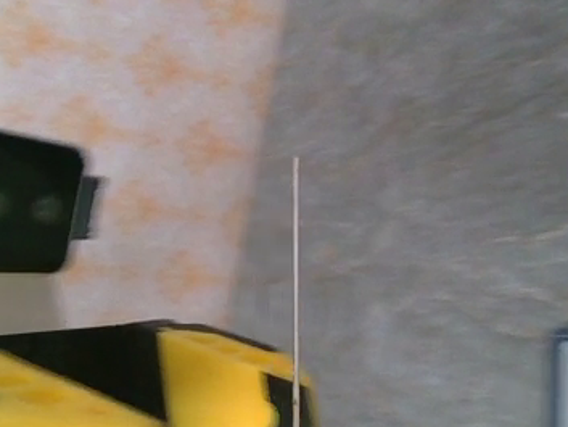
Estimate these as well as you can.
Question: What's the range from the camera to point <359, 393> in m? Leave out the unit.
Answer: 0.393

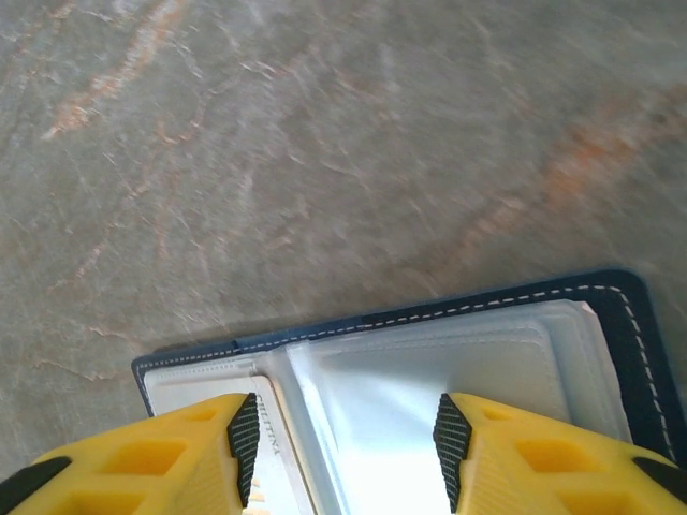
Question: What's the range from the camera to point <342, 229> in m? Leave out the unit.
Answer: 0.103

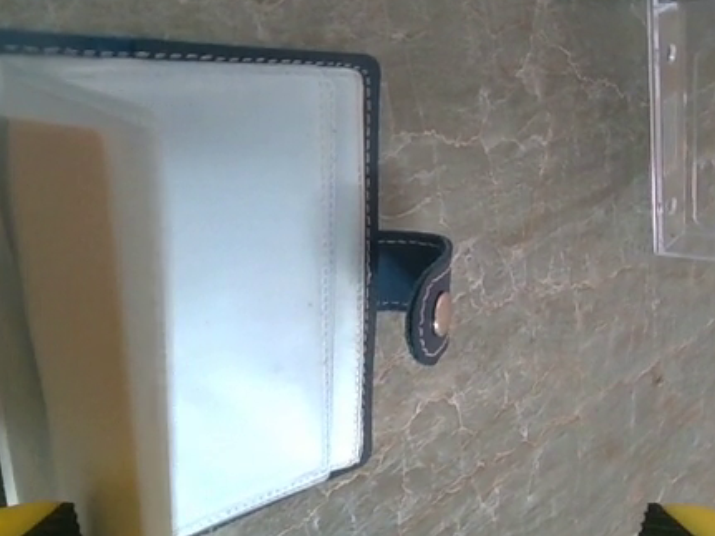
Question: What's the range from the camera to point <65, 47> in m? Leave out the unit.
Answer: 0.110

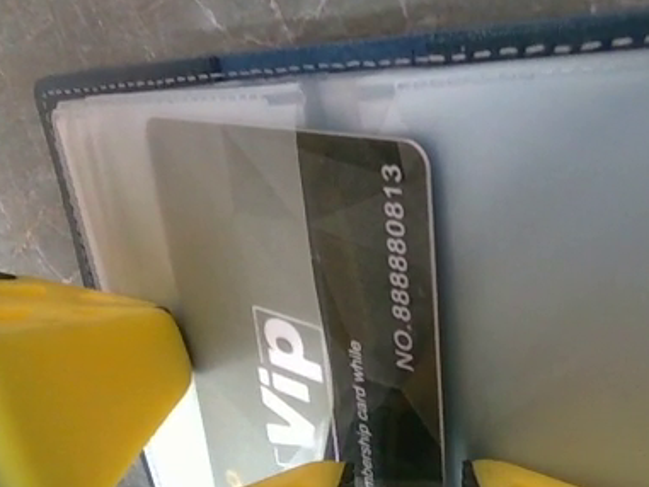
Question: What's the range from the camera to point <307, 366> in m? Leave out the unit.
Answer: 0.102

